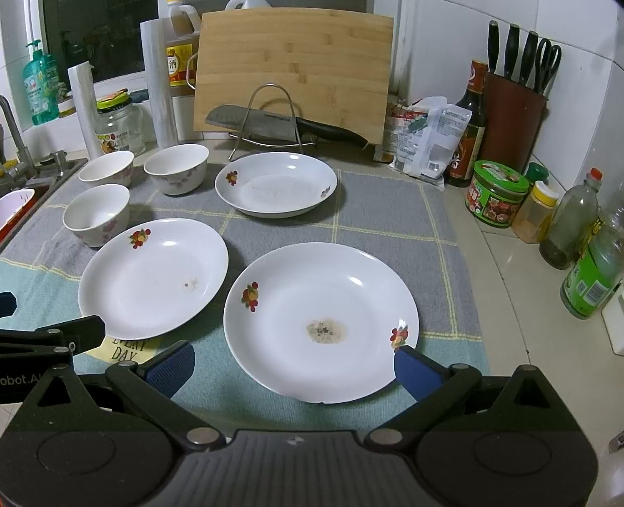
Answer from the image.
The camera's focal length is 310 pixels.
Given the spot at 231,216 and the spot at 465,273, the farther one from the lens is the spot at 231,216.
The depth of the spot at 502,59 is 425 mm.
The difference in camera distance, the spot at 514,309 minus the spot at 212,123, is -194 mm.
